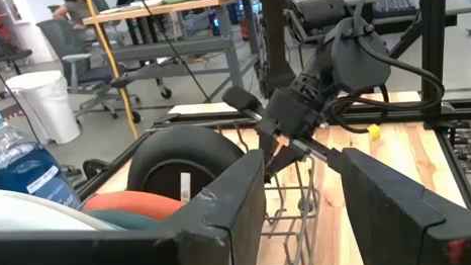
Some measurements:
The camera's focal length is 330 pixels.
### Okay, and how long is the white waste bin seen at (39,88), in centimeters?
59.9cm

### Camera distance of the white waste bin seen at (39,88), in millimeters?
2394mm

